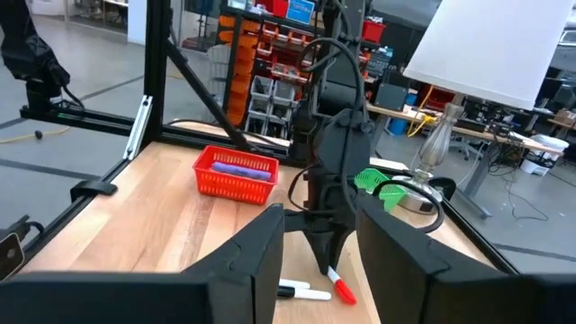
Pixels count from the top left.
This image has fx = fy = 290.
100mm forward along the gripper axis — would that still leave it short of the marker located at (343,291)?

yep

does the gripper need to shift right to line up with the marker located at (343,291)

yep

Report the marker located at (343,291)'s offset above or below the gripper's aim line in the gripper's own frame.

down 247mm

